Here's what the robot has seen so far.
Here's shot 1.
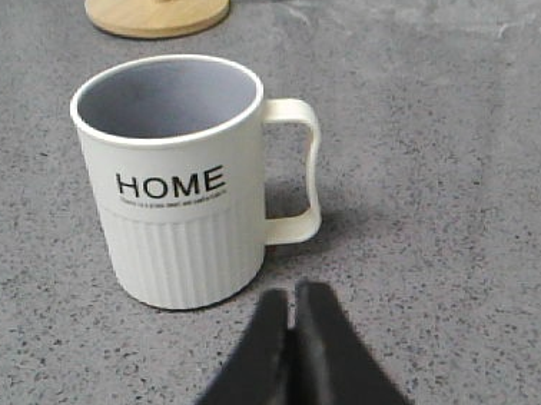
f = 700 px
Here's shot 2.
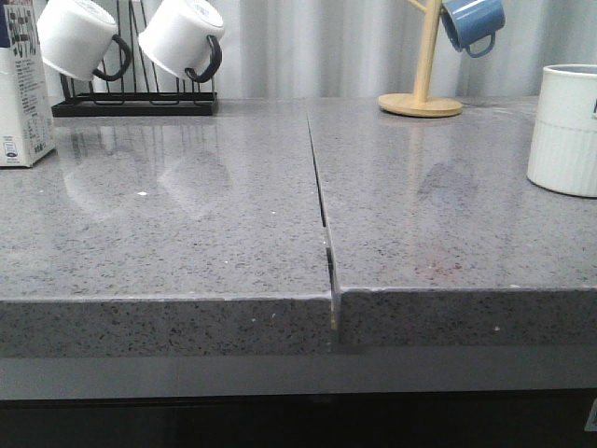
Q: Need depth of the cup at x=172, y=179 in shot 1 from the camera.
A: 28.9cm, roughly.
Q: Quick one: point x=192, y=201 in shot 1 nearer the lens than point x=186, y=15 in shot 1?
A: yes
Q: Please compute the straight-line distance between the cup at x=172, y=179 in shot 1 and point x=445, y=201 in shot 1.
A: Roughly 17.5cm in a straight line.
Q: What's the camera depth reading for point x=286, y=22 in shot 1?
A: Looks like 60.8cm.
